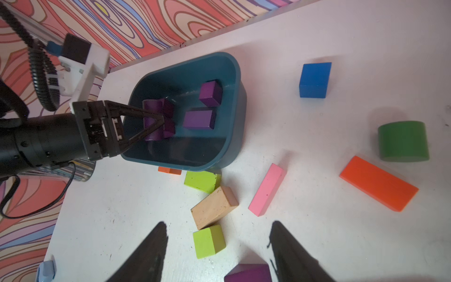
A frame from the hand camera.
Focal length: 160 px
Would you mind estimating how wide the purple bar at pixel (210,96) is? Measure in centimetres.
The true width of the purple bar at pixel (210,96) is 3.9 centimetres.
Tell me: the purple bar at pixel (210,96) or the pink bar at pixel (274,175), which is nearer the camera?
Looking at the purple bar at pixel (210,96) and the pink bar at pixel (274,175), what sits nearer the lens is the pink bar.
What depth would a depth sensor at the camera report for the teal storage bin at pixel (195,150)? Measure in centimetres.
The teal storage bin at pixel (195,150) lies at roughly 29.3 centimetres from the camera.
